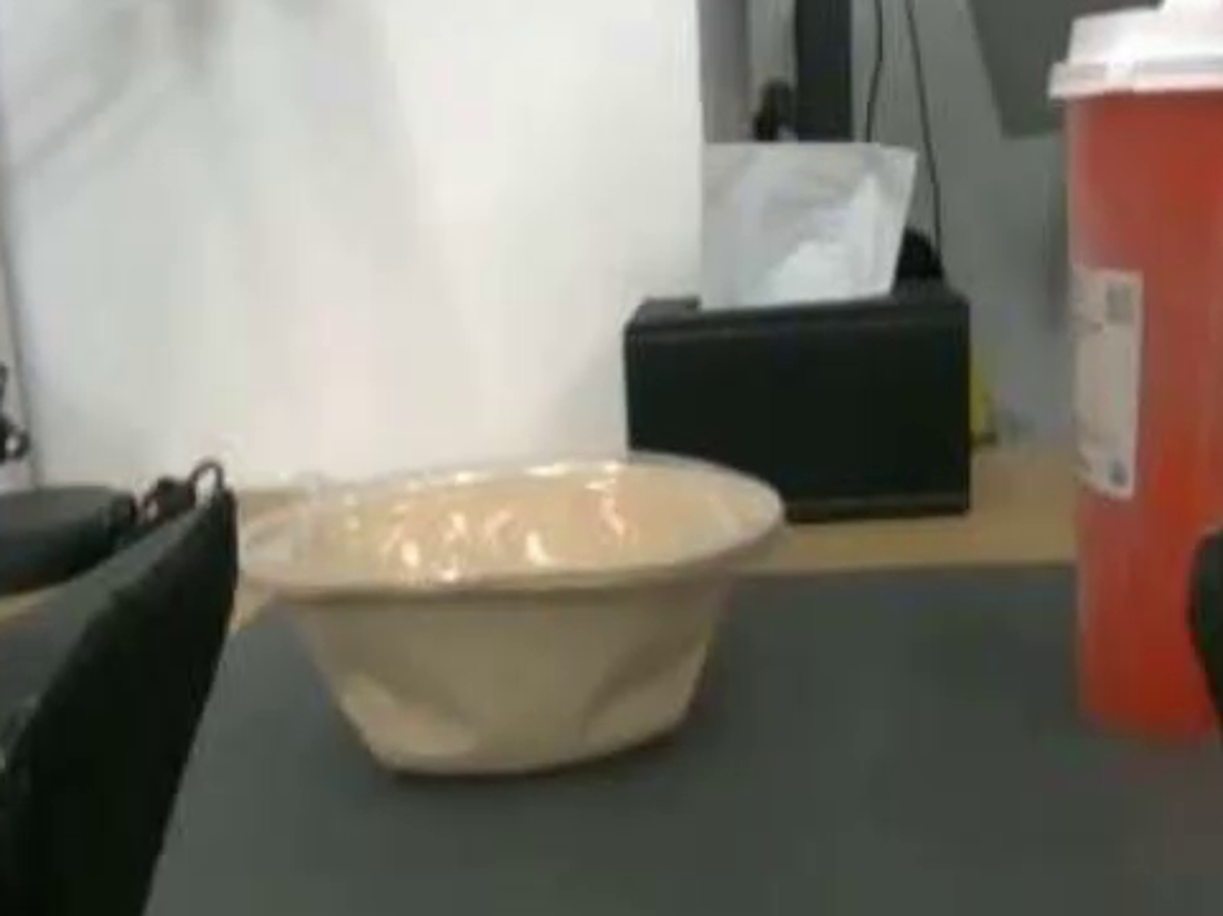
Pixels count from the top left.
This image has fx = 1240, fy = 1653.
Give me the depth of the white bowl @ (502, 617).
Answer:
16.8 inches
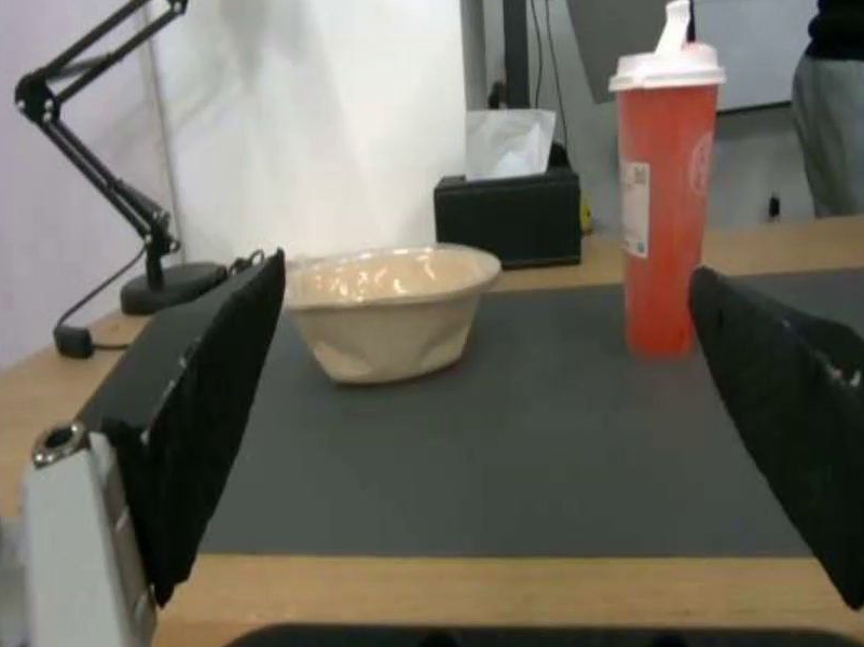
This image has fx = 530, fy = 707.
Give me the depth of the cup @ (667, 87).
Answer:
15.6 inches
